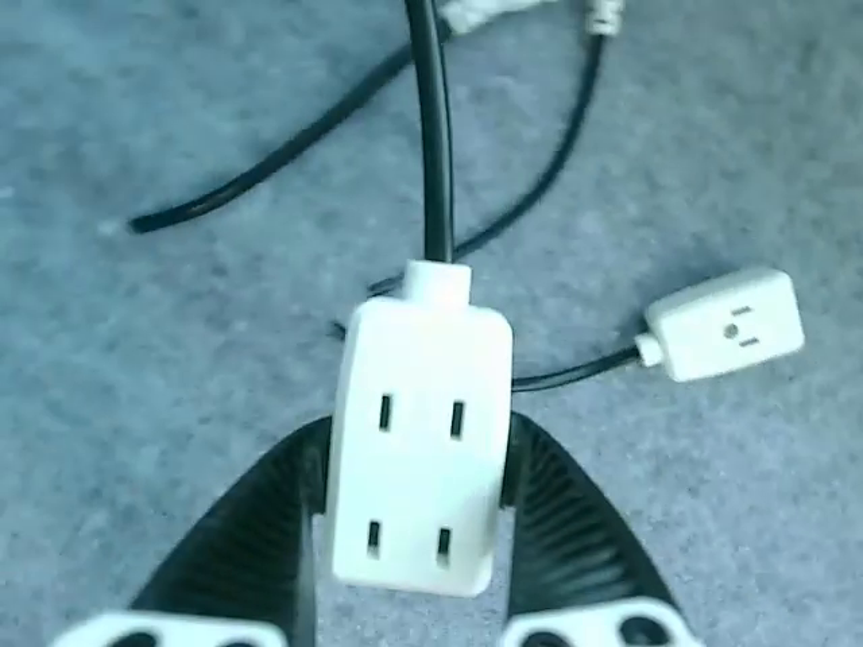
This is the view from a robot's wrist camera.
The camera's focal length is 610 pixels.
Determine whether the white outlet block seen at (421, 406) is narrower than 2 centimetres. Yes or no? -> No.
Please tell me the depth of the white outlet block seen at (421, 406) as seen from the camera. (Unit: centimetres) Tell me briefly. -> Looking through the camera, the white outlet block seen at (421, 406) is about 11.5 centimetres away.
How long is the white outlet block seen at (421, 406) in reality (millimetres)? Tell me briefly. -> The real-world length of the white outlet block seen at (421, 406) comes to approximately 62 millimetres.
